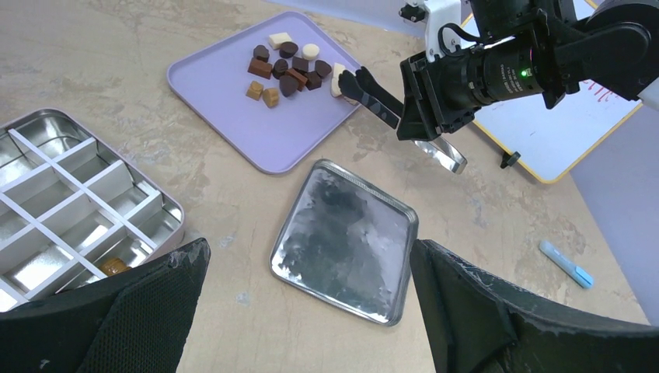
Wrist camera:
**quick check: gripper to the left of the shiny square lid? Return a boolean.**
True

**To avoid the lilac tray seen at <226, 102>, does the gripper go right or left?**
Right

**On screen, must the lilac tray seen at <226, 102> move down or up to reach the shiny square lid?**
Down

